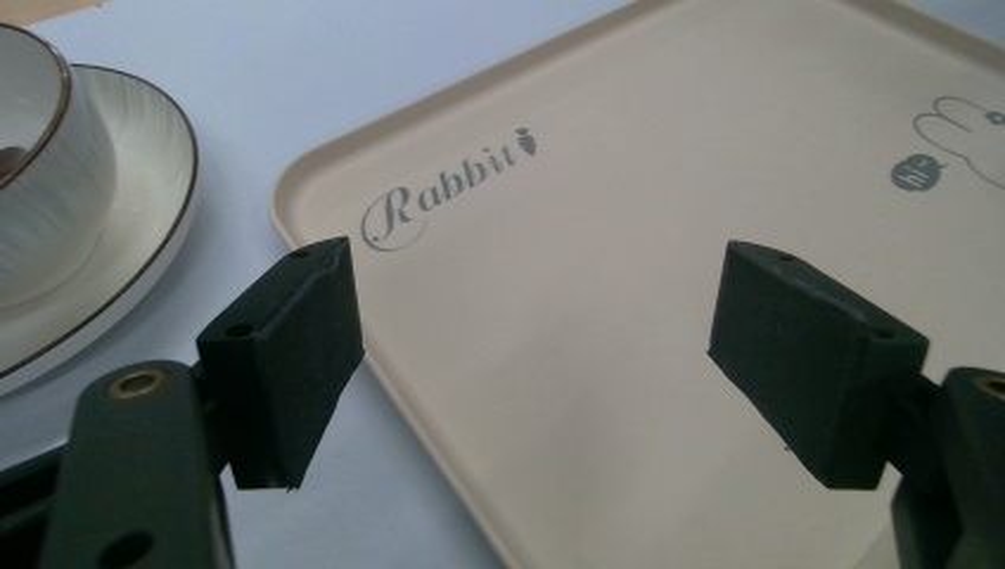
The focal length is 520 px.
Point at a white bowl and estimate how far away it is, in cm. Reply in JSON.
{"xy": [58, 152], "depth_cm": 16.2}
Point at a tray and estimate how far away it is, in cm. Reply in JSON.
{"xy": [781, 124], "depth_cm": 27.0}
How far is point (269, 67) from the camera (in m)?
0.30
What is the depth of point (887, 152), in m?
0.26
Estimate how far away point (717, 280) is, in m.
0.22
